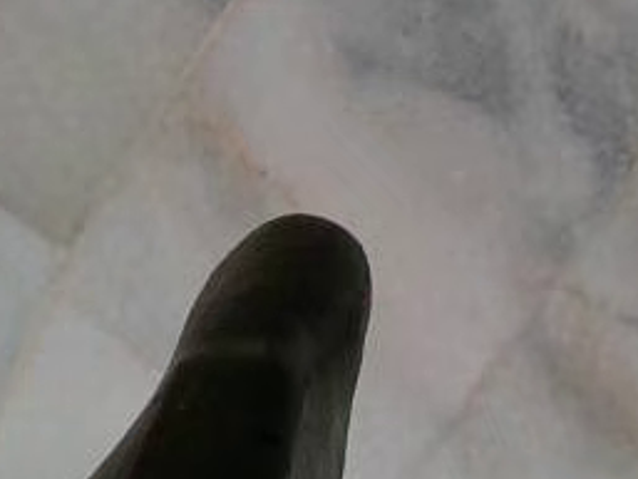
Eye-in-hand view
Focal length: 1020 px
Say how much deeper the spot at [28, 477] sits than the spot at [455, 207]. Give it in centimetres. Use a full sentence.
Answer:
Along the optical axis, the spot at [28, 477] lies beyond the spot at [455, 207] by 9.7 centimetres.
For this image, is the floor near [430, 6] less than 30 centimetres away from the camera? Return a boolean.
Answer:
false
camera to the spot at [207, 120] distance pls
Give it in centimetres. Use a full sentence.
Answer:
The distance between the lens and the spot at [207, 120] is 67.5 centimetres.
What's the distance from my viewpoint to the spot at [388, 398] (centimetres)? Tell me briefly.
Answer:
The spot at [388, 398] is at a depth of 65.8 centimetres.
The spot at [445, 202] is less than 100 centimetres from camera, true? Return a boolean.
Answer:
true
